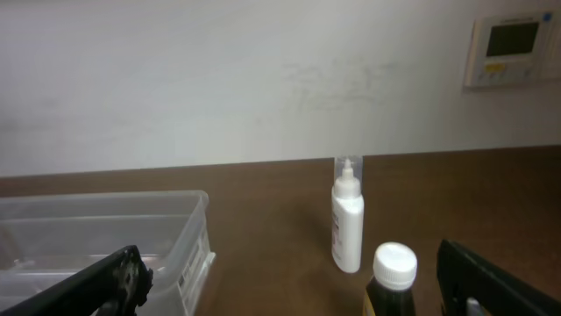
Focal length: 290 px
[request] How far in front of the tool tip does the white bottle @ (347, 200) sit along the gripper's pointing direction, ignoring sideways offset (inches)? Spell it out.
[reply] Seven inches.
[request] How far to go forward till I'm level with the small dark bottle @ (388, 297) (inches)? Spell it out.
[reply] Three inches.
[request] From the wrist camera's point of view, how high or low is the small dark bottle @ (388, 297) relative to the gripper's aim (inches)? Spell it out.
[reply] Four inches down.
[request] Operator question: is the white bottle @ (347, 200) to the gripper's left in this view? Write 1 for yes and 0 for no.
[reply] 0
